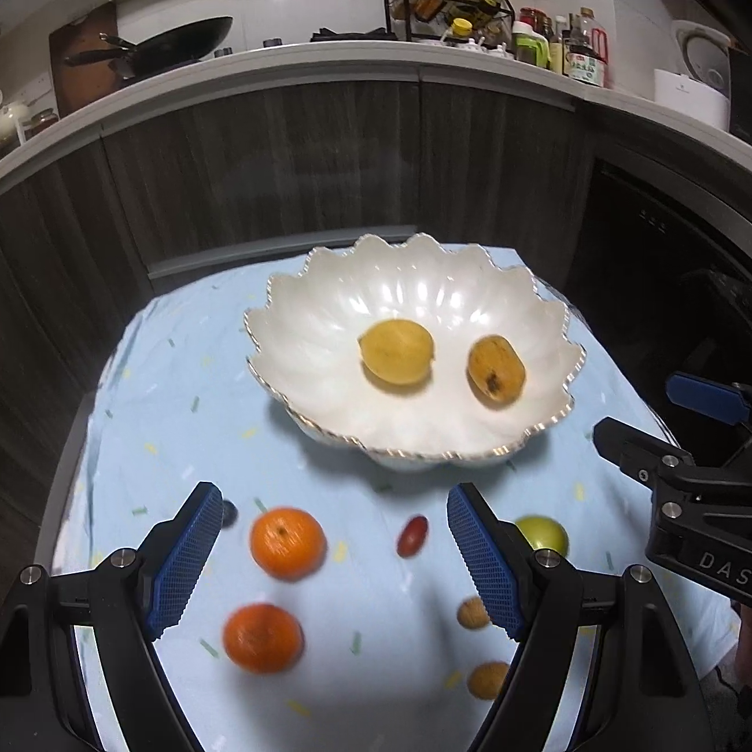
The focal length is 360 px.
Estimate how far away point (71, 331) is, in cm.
72.5
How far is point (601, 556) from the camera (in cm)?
18.4
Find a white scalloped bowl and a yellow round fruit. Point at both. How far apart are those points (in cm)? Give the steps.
White scalloped bowl: at (308, 330), depth ~ 33.8 cm
Yellow round fruit: at (398, 351), depth ~ 26.9 cm
Offset across the image ~ 7.9 cm
Depth offset = 33.8 - 26.9 = 6.9 cm
Distance = sqrt(offset across the image**2 + depth offset**2) = sqrt(7.9**2 + 6.9**2) = 10.5 cm
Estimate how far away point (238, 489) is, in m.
0.252
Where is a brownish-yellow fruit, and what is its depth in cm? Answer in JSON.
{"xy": [494, 367], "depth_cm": 26.1}
